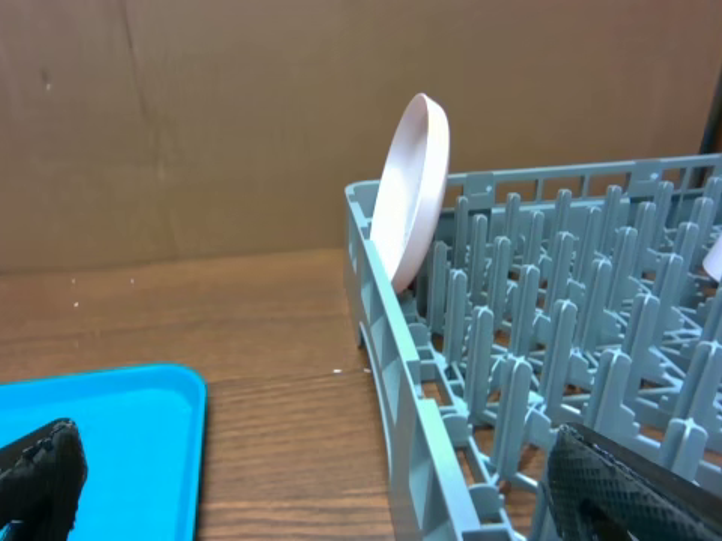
At what distance from the camera does the spot at pixel <721, 169> appear?
Answer: 0.555 m
Estimate the camera's range to the spot at pixel <54, 334>.
Answer: 0.465 m
How far from the camera would you say the spot at pixel <444, 152> is?
Answer: 0.372 m
What depth would a depth sensor at the camera report for the spot at pixel <277, 42>?
Answer: 0.525 m
Find the depth of the spot at pixel <187, 191>.
Answer: 0.578 m
